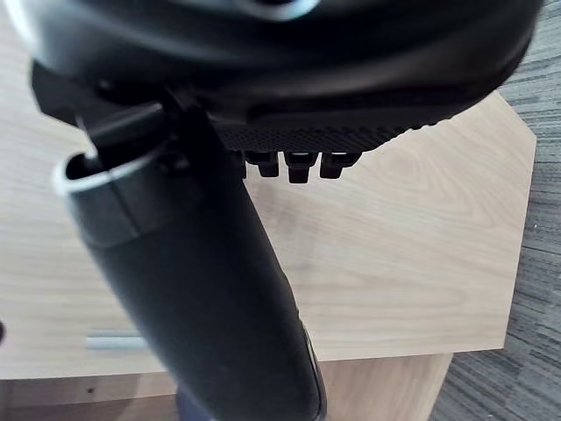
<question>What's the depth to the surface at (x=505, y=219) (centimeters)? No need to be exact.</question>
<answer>approximately 50 centimeters</answer>
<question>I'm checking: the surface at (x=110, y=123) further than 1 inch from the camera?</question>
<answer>yes</answer>
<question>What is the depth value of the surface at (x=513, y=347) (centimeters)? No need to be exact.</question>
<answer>approximately 55 centimeters</answer>
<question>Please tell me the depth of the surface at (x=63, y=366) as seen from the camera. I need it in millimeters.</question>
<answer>approximately 226 millimeters</answer>
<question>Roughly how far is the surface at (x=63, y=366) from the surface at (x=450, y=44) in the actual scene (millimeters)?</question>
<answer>approximately 326 millimeters</answer>
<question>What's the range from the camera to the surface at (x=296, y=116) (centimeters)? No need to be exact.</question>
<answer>approximately 6 centimeters</answer>
